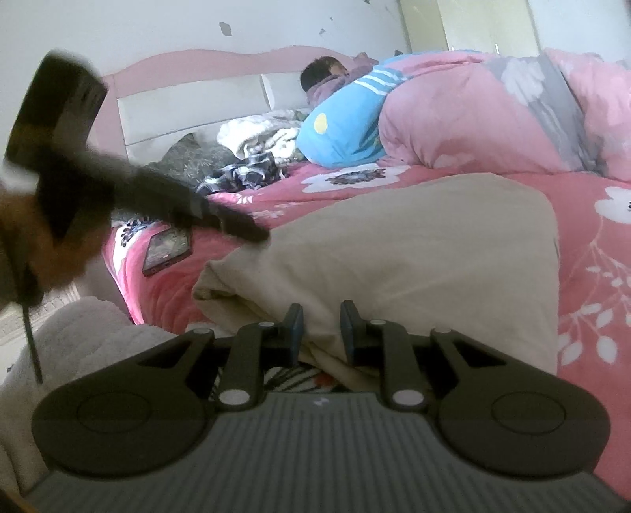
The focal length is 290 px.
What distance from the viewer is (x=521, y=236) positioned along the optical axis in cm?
17.0

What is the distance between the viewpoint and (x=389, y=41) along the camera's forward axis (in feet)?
6.015

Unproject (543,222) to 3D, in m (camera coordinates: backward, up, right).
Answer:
(-0.183, 0.016, 0.172)

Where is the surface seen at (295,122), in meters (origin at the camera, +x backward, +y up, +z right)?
(-1.136, 0.491, -0.112)

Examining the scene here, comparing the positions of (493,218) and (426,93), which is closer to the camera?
(493,218)

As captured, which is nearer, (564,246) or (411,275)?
(411,275)

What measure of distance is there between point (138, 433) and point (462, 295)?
14.3 cm

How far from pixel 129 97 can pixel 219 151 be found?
0.453 metres

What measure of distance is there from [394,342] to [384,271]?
7.8 centimetres

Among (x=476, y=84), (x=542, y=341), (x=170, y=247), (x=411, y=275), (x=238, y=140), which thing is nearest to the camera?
(x=542, y=341)

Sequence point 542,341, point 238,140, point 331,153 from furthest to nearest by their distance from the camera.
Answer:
1. point 238,140
2. point 331,153
3. point 542,341

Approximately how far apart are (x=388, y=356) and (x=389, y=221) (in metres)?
0.142

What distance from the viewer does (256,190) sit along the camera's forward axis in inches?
26.82

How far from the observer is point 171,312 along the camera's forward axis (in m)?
0.252

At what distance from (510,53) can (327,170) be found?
1900 millimetres

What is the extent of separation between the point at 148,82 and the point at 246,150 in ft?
1.714

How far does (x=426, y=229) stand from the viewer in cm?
19.5

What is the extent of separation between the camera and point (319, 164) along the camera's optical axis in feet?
2.605

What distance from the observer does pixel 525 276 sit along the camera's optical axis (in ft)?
0.441

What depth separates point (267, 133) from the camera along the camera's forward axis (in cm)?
96.1

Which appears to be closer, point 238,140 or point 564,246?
point 564,246

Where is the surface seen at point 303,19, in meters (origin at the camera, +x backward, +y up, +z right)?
(-1.312, 1.261, -0.112)

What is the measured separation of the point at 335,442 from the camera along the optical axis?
0.044 meters
